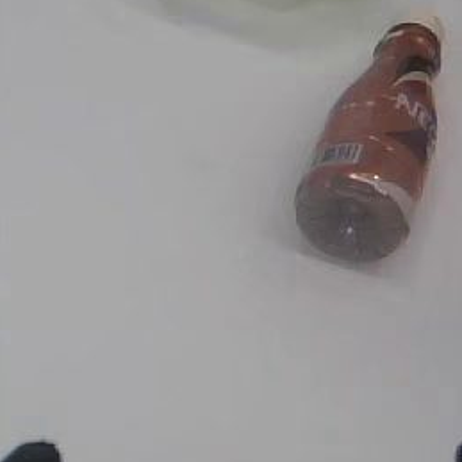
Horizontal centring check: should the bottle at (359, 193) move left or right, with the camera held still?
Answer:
left
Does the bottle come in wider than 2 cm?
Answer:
yes
